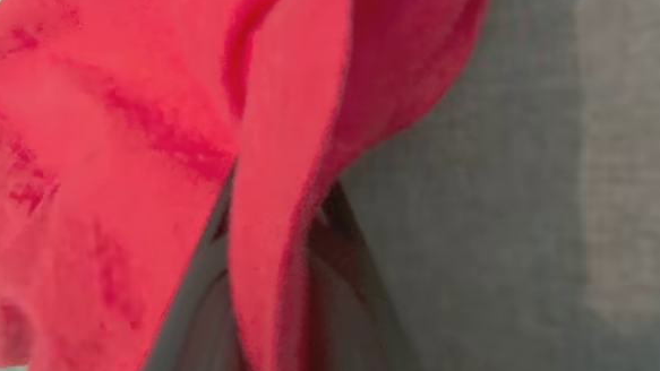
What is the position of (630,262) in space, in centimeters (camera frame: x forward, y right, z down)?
(8.8, 4.3, 1.1)

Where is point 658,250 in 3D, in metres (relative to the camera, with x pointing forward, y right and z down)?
(0.085, 0.046, 0.009)

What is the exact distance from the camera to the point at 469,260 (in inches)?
4.06

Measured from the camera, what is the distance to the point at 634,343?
0.292ft

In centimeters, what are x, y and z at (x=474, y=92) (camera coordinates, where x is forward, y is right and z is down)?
(9.9, 2.5, -1.6)

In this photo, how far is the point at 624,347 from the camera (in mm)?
90

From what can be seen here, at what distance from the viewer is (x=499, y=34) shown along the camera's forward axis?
0.310 feet

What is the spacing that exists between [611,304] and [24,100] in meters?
0.169

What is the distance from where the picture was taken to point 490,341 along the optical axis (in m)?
0.103

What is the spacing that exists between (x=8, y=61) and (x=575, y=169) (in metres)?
0.175

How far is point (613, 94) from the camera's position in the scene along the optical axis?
0.085 meters

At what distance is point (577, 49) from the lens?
0.087 metres

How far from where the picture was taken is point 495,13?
0.310 feet

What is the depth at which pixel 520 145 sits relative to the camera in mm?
95
